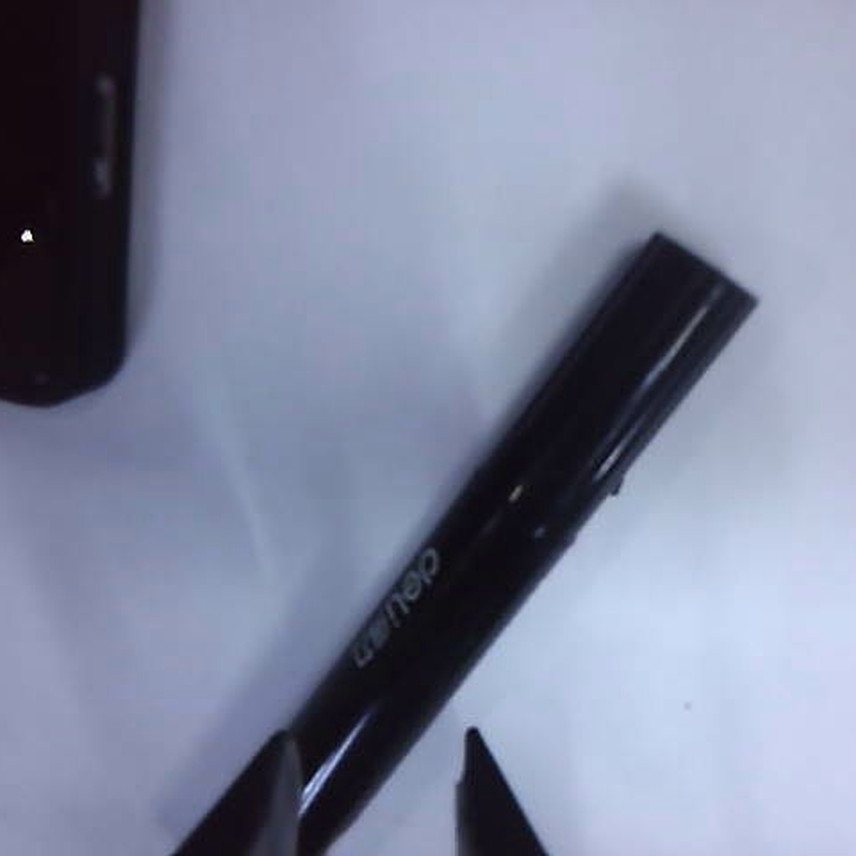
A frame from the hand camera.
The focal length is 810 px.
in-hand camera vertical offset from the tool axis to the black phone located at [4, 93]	Up by 63 mm
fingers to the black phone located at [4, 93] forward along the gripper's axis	49 mm
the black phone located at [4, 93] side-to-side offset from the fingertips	Left by 51 mm
